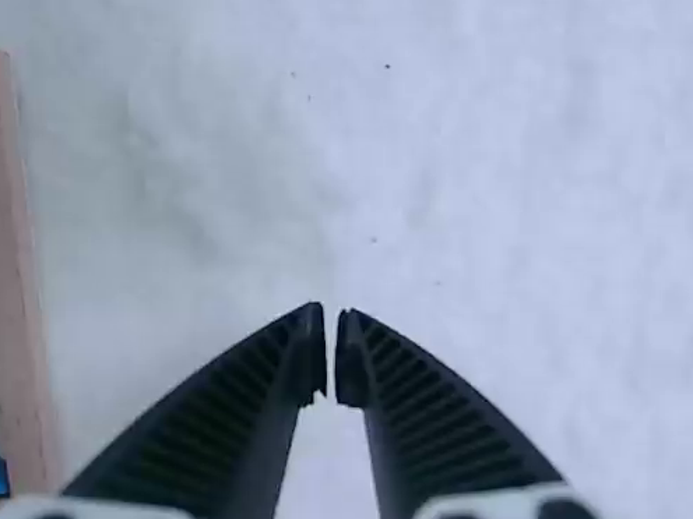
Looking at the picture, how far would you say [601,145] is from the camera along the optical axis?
15.0cm

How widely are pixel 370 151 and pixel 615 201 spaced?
6.1 centimetres

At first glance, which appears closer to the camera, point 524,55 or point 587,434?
point 524,55

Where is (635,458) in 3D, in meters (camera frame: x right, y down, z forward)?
(0.076, 0.053, 0.168)

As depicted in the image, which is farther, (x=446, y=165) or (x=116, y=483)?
(x=446, y=165)

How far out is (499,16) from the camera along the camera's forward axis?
0.470ft

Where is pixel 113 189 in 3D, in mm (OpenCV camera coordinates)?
(-56, -17, 152)

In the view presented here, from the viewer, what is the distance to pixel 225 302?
159mm

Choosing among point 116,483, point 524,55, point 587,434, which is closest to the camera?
point 116,483

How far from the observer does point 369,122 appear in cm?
14.9

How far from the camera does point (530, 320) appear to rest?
0.160 m

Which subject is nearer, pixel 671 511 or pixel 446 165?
pixel 446 165

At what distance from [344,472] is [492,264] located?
0.067 metres

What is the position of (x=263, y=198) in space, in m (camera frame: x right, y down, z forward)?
(-0.020, -0.015, 0.153)

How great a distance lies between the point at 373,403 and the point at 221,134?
7.8 cm

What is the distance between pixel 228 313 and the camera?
6.27 inches

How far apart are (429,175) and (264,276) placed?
48mm

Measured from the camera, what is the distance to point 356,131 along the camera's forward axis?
0.149 metres

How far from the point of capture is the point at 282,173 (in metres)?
0.151

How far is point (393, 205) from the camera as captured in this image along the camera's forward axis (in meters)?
0.153

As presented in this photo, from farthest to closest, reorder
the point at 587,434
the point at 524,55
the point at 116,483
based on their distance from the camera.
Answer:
the point at 587,434, the point at 524,55, the point at 116,483

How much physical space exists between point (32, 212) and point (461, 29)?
11.1 centimetres

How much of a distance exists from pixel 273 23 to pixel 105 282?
75 mm
